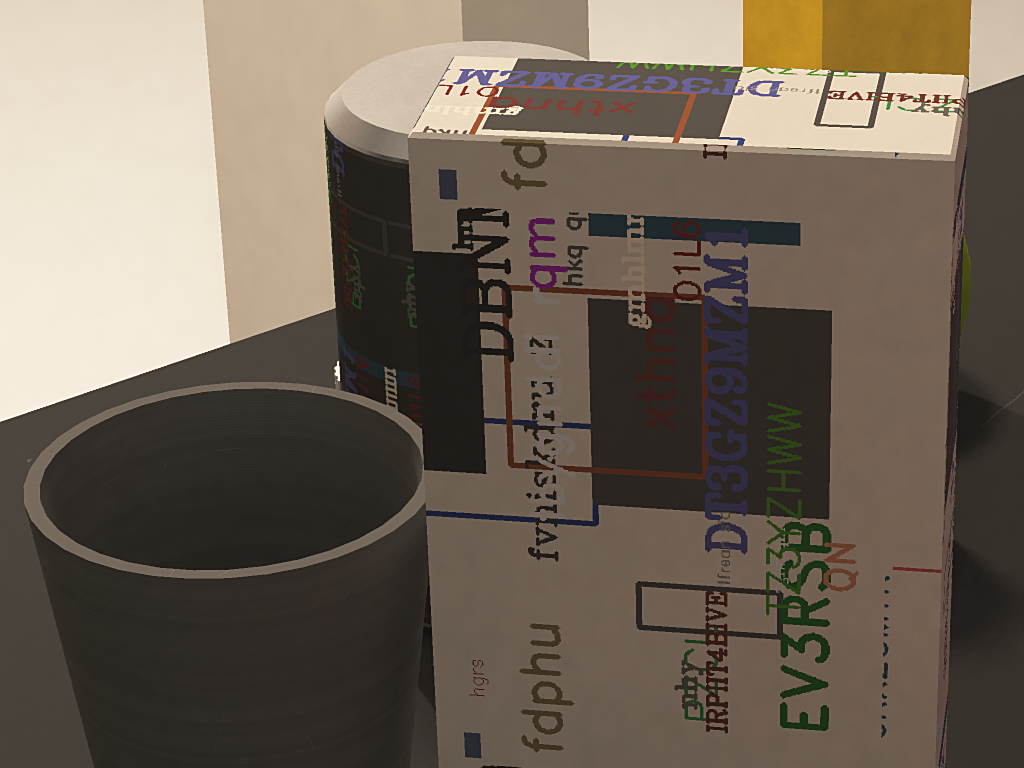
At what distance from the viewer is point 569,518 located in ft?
1.85

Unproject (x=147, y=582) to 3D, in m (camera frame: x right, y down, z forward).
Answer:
(-0.065, 0.035, 0.573)

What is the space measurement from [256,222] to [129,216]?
0.43 metres

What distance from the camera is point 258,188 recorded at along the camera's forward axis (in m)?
2.65

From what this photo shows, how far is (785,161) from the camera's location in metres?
0.53

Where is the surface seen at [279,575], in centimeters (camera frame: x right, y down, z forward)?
(-4.1, 3.4, 57.2)

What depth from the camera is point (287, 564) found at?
574mm

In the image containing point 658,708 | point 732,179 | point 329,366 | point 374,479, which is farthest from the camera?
point 329,366

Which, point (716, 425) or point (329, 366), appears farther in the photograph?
point (329, 366)

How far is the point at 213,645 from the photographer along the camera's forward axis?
579mm

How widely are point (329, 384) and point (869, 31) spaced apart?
181.0 cm

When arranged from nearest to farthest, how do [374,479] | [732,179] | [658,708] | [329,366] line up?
[732,179] < [658,708] < [374,479] < [329,366]

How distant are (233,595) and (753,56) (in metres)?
2.11

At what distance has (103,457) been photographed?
0.63 metres

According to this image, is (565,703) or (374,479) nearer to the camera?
(565,703)

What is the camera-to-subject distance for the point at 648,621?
0.57 metres

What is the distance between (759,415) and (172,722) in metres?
0.13

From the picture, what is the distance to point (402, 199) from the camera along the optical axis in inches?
26.67

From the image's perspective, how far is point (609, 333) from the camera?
0.55 metres

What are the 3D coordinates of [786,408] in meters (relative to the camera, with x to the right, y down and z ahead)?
(0.047, 0.004, 0.547)

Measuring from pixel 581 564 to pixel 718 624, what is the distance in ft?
0.09

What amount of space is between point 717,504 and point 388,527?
0.06m

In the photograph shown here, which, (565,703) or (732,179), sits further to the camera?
(565,703)
